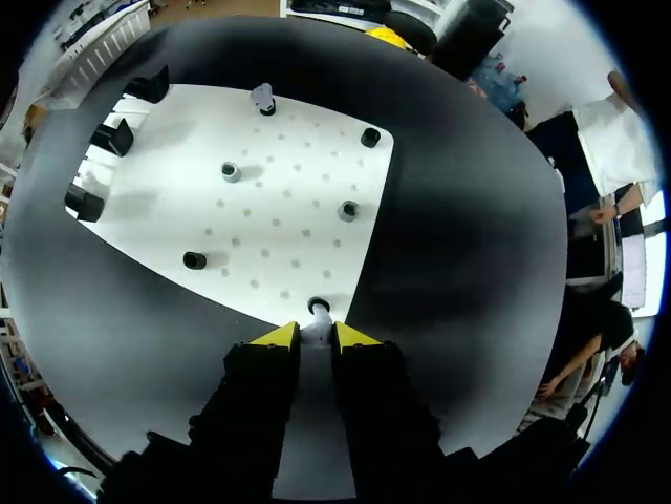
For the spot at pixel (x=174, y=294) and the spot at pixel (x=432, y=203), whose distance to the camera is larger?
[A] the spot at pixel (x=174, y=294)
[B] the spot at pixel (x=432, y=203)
[B] the spot at pixel (x=432, y=203)
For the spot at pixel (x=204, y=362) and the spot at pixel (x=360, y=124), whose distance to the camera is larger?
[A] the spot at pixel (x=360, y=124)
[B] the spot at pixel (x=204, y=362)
[A] the spot at pixel (x=360, y=124)
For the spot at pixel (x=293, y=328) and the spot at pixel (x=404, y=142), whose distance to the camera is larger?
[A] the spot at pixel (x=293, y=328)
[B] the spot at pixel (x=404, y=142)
[B] the spot at pixel (x=404, y=142)
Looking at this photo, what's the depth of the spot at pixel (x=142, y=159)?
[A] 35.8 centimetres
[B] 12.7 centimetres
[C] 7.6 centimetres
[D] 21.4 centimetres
[B] 12.7 centimetres
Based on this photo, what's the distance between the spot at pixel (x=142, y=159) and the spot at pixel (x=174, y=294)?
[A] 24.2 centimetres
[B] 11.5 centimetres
[B] 11.5 centimetres
